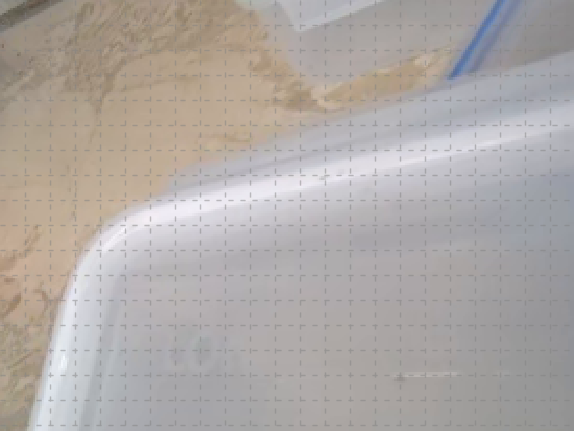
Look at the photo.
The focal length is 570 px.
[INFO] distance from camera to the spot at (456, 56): 27.7 cm
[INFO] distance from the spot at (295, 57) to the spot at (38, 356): 21.0 cm
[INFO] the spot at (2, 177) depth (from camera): 44.1 cm
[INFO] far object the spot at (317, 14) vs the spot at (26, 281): the spot at (26, 281)
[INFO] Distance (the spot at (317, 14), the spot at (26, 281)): 23.8 cm
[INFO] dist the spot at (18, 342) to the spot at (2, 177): 16.4 cm
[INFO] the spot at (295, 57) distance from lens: 28.2 cm
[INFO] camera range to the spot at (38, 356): 31.9 cm
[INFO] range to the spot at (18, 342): 33.4 cm
